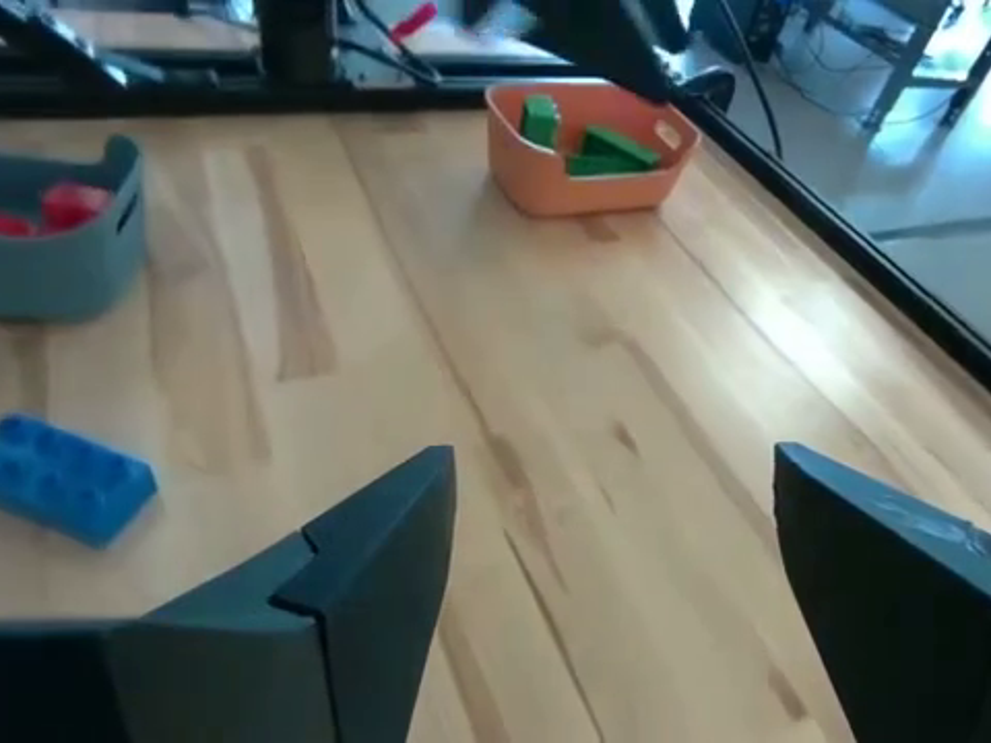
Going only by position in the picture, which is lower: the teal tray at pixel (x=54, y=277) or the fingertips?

the fingertips

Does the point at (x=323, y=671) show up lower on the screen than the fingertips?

yes

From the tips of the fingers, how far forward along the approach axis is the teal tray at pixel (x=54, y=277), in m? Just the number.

0.213

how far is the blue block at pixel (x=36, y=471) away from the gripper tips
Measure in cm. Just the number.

26.3

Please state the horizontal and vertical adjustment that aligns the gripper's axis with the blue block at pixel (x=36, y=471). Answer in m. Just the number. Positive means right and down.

-0.216, 0.073

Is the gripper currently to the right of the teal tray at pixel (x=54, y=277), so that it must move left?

yes

